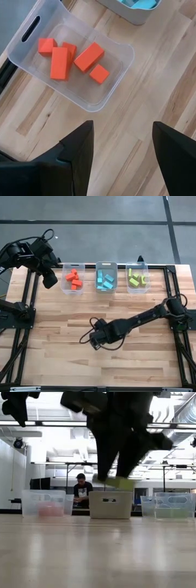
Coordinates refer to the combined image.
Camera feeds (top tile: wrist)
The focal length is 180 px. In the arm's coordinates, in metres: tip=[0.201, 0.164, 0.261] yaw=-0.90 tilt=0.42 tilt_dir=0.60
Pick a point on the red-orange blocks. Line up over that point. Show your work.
Red-orange blocks: at (88, 57)
Where the gripper would land: (114, 117)
Offset right in the image ≈ -0.050 m
Offset up in the image ≈ 0.122 m
Image right, in the arm's axes = (cos(yaw), sin(yaw)) = (cos(-0.90), sin(-0.90)) = (0.622, -0.783)
Image up, in the arm's axes = (-sin(yaw), cos(yaw)) = (0.783, 0.622)
Move = offset right × image right + offset up × image up = -0.050 × (0.622, -0.783) + 0.122 × (0.783, 0.622) = (0.064, 0.115) m
Target = tip + move = (0.201, 0.164) + (0.064, 0.115) = (0.265, 0.279) m
Length of the move = √(0.064² + 0.115²) = 0.132 m
Lined up already (within 0.02 m)? 0.132 ≥ 0.02, so no
